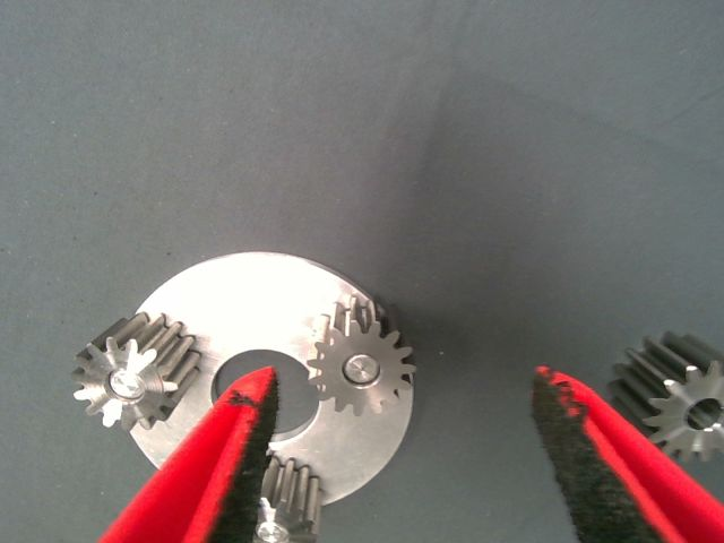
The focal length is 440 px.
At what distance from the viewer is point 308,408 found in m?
0.217

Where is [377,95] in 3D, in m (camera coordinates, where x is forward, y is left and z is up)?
(0.182, -0.003, 0.071)

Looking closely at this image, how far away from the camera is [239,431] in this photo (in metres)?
0.072

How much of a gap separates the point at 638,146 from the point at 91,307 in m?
0.260

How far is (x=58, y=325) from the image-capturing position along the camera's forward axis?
205mm

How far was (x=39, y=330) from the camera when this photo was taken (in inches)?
8.08

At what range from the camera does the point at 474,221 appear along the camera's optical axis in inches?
7.74

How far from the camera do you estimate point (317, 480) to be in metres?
0.223

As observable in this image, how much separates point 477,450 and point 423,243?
0.384 ft

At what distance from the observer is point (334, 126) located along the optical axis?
0.185 meters

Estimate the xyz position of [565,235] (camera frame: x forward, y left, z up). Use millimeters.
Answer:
(199, -90, 14)

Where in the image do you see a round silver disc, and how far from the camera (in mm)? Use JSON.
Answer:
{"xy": [272, 283], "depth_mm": 194}

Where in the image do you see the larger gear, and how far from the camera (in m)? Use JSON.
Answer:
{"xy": [679, 397], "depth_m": 0.176}

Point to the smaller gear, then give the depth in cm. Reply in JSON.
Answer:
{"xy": [361, 367], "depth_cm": 17.4}

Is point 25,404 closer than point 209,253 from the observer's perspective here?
No

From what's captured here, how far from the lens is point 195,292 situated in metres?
0.194

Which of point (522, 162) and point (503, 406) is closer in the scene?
point (522, 162)

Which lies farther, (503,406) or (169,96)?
(503,406)

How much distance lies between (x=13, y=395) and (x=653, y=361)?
0.312 meters
